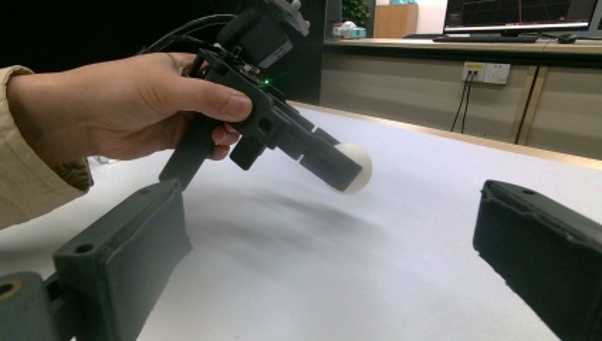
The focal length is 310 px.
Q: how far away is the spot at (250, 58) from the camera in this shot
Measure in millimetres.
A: 220 millimetres
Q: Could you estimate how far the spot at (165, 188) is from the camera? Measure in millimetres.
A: 83 millimetres
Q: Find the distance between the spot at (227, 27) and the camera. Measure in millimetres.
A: 208 millimetres
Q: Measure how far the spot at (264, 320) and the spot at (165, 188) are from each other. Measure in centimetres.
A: 12.0 centimetres
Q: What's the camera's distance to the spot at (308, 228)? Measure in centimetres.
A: 25.1 centimetres
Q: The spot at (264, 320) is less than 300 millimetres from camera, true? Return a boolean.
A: True
